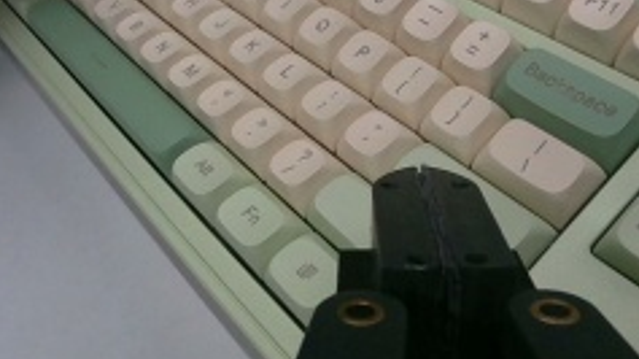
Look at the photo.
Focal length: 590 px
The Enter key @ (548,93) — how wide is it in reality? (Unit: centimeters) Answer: It's about 1.8 centimeters across.
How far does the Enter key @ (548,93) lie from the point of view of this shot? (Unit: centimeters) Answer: The Enter key @ (548,93) sits about 14.4 centimeters away.
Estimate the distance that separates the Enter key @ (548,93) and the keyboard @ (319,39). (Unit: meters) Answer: Just about 0.072 meters.
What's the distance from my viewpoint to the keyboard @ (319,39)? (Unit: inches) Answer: The camera is 7.0 inches from the keyboard @ (319,39).
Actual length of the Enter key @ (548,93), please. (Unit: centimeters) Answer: It's 3.6 centimeters long.
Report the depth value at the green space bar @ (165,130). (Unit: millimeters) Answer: About 174 millimeters from the camera.
